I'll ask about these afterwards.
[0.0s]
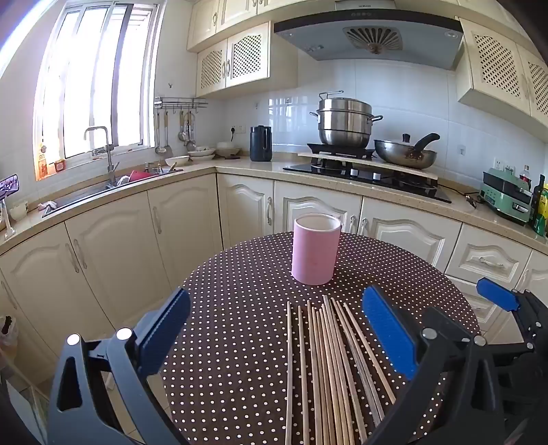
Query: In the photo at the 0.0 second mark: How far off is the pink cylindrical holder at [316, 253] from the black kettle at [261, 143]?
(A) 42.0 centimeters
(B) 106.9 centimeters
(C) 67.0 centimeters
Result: (B)
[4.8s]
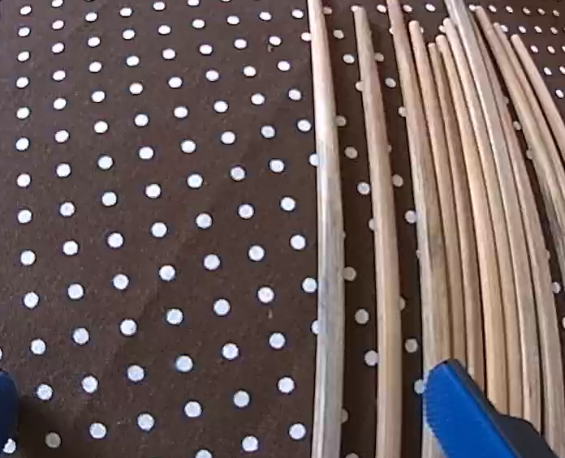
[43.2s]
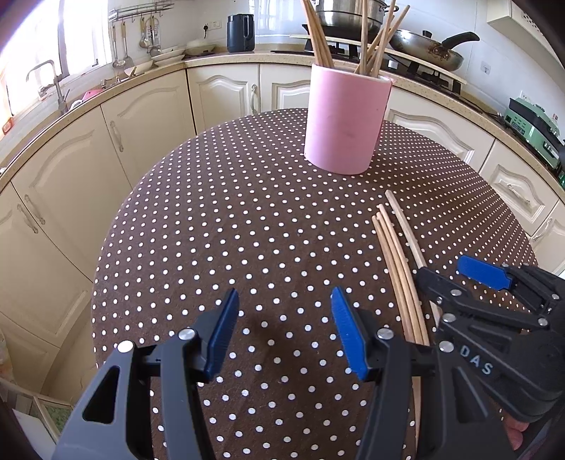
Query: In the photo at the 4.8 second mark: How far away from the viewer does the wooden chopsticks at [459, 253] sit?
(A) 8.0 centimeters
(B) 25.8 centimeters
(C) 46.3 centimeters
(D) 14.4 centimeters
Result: (D)
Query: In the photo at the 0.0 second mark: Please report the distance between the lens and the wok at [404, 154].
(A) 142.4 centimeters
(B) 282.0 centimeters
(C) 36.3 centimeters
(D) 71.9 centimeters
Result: (D)
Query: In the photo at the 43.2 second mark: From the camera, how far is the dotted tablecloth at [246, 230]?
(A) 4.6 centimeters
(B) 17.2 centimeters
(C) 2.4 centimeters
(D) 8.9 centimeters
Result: (B)
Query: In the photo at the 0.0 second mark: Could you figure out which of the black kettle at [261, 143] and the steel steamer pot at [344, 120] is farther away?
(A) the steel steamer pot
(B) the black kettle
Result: (B)
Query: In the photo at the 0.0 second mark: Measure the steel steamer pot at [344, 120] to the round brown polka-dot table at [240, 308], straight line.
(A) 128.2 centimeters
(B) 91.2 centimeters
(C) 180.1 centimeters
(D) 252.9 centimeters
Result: (B)
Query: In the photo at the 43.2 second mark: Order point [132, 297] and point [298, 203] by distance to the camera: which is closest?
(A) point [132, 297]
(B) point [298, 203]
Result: (A)
